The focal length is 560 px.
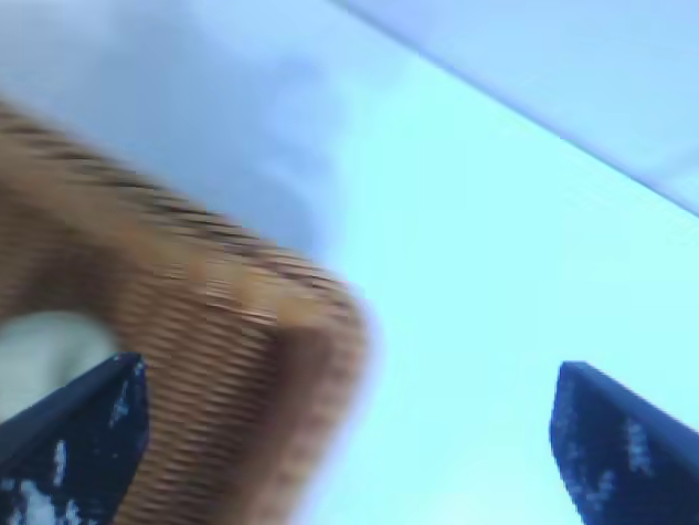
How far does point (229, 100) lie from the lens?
1.035 ft

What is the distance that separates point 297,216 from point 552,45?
0.156 m

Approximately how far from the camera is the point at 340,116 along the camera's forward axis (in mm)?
320

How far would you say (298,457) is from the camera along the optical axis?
0.247 m

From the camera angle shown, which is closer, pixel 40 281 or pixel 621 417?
pixel 621 417

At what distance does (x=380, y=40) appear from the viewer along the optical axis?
32.7cm

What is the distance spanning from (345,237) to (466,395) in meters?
0.109

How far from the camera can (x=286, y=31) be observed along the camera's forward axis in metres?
0.322

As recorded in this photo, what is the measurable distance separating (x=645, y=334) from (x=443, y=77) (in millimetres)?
186

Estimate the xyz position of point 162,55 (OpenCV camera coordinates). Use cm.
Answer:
(-10.3, -11.5, 31.5)

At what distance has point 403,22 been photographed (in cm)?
31.6

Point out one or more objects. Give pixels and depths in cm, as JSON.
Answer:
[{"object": "pastry", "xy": [44, 347], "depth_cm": 26.6}]

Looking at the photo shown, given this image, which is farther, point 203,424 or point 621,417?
point 203,424

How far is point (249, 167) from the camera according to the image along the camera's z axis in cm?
31.3

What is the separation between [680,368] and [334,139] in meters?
0.234

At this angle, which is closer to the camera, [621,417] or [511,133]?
[621,417]

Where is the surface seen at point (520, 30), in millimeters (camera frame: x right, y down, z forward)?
(85, -115, 279)

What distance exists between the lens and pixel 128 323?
0.954 feet
